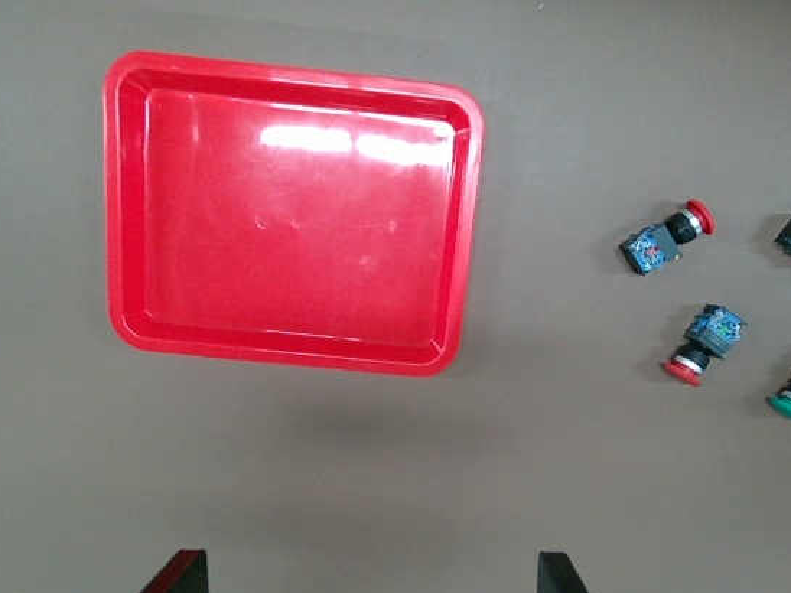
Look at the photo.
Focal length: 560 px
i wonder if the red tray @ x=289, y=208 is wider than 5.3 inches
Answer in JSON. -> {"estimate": true}
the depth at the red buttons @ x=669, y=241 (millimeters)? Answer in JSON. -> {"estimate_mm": 514}
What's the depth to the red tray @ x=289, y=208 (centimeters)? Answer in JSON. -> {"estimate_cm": 52.9}
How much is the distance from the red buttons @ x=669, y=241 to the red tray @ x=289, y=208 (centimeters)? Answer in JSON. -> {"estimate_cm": 35.5}
